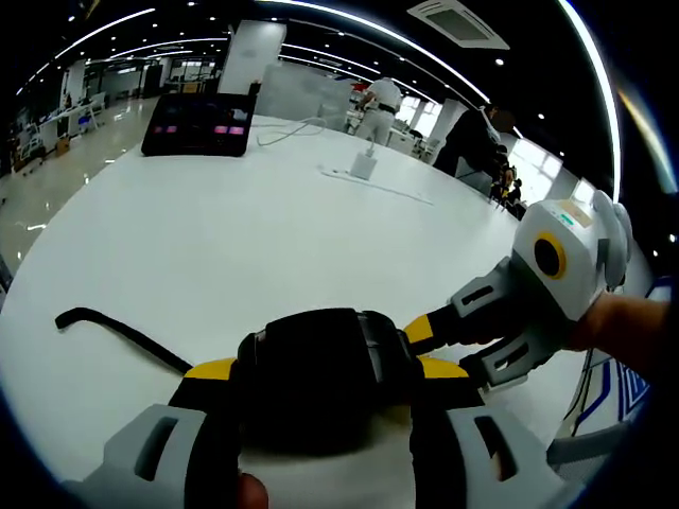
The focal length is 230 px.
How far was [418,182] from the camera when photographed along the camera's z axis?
649mm

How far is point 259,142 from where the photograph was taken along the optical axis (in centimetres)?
47.3

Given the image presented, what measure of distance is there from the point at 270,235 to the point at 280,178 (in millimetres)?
161

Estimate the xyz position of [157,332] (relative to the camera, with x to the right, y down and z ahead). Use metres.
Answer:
(-0.128, 0.054, 0.119)

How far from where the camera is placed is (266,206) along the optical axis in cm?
27.9

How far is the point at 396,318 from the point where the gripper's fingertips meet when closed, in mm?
107

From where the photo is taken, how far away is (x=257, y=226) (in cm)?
24.2

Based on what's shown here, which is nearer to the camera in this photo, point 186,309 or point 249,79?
point 186,309

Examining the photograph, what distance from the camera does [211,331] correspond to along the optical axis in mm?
140

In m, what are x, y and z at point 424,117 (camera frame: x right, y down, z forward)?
(2.570, -3.944, 5.004)

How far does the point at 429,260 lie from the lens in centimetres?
31.0

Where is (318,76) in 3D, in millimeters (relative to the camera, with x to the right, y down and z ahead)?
(-70, -877, 825)

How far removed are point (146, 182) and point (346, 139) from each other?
76.6cm

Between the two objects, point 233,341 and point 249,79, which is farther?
point 249,79

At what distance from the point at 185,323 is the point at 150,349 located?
1.52 inches

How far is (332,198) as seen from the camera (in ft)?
1.159

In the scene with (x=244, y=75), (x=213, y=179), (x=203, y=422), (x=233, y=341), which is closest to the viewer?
(x=203, y=422)

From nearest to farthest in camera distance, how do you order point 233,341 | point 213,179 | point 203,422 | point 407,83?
point 203,422, point 233,341, point 213,179, point 407,83

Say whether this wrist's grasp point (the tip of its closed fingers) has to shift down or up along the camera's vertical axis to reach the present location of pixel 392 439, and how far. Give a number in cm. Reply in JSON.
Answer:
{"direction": "down", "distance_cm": 7.0}

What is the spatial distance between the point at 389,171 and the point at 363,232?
1.337 feet

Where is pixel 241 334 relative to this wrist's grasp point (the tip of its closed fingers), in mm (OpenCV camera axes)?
(-70, -3, 32)

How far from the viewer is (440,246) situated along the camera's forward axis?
35.7cm

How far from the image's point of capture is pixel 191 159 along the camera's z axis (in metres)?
0.324

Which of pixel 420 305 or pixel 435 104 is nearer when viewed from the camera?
pixel 420 305

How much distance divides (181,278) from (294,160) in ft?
1.193

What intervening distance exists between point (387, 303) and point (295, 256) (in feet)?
0.346

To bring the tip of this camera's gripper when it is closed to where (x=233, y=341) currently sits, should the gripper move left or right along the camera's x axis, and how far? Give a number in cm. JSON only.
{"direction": "left", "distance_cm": 7.4}
